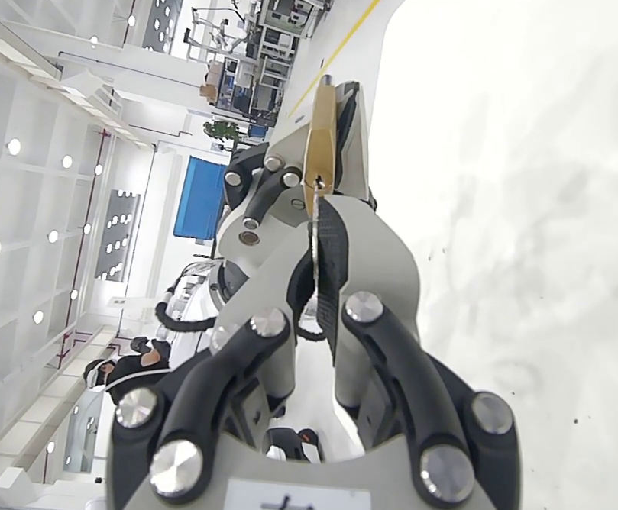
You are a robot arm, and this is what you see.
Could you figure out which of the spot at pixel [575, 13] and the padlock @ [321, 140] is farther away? the spot at pixel [575, 13]
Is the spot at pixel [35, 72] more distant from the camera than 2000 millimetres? yes
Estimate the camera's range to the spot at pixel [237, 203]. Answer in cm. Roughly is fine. 20 centimetres
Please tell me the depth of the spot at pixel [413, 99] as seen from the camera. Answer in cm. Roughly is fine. 42 centimetres
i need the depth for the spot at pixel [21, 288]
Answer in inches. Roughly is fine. 183 inches
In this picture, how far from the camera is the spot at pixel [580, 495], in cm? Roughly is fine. 20 centimetres
